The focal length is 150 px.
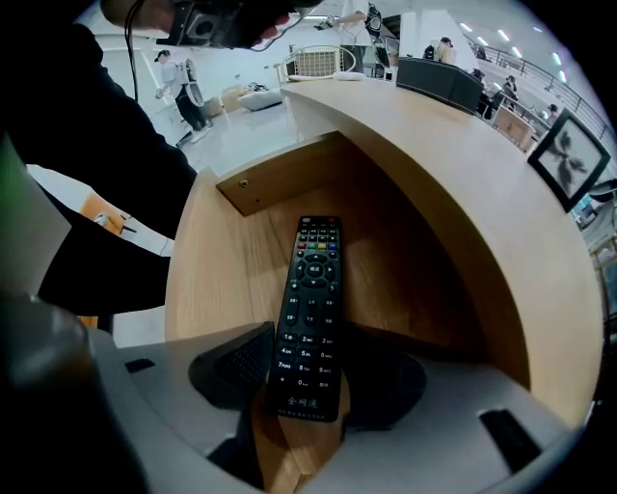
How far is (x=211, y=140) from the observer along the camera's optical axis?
1.480 meters

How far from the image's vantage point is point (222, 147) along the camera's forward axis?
1.243m

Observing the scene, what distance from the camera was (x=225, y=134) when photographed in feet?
4.844

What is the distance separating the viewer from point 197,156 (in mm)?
1279

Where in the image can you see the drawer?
(220,265)

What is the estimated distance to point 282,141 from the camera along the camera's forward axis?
1.062 meters

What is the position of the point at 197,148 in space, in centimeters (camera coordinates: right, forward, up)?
(-154.3, 146.6, 140.4)

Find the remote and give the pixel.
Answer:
(311, 304)

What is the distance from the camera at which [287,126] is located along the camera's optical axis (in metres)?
1.236

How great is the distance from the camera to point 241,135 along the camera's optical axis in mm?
1311

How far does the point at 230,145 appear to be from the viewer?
121.8cm
